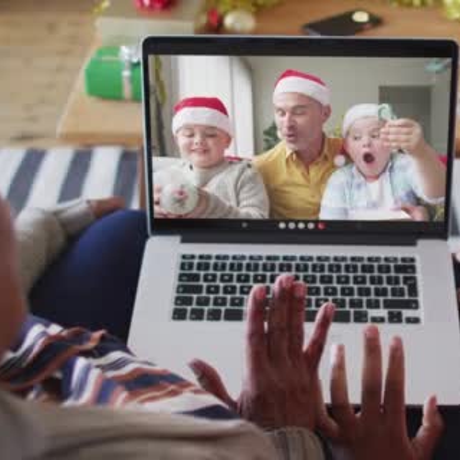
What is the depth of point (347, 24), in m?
1.779
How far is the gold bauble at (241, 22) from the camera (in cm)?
173.6
